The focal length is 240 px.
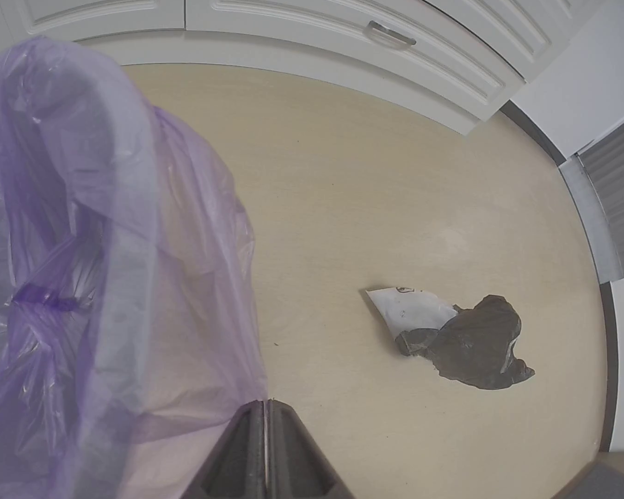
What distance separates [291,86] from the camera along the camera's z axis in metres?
0.476

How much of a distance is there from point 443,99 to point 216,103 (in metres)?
0.566

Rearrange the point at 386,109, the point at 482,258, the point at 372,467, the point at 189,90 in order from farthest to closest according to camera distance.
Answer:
the point at 386,109 → the point at 482,258 → the point at 189,90 → the point at 372,467

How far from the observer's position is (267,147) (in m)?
0.380

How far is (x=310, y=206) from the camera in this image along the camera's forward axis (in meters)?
0.361

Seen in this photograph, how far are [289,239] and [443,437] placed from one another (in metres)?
0.399

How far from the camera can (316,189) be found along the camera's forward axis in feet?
1.241

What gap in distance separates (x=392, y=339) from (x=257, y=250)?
226 mm

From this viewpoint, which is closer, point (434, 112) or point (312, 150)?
point (312, 150)

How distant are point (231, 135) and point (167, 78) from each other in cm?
22.5

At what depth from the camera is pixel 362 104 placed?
535 millimetres

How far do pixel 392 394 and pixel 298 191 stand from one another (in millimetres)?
322

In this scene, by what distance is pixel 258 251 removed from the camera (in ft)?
1.000

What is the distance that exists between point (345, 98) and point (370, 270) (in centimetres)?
41.2

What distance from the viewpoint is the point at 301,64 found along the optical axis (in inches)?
18.65

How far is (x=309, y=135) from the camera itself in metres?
0.425

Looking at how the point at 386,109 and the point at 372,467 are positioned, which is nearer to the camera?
the point at 372,467

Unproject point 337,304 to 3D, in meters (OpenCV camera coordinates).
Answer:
(0.035, 0.072, 0.317)

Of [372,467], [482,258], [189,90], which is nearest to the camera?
[372,467]

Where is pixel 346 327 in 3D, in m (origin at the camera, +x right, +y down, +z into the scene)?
(0.047, 0.101, 0.309)

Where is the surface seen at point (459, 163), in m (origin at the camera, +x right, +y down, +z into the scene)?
(0.397, -0.232, 0.600)

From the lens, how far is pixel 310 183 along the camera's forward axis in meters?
0.378

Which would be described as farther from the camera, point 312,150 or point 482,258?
point 482,258
